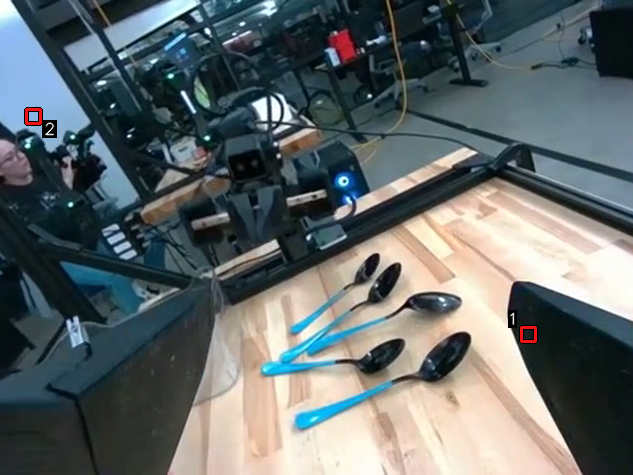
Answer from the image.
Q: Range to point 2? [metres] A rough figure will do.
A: 2.5 m
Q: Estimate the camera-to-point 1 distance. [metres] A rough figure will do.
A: 0.1 m
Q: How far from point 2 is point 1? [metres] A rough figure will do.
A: 3.1 m
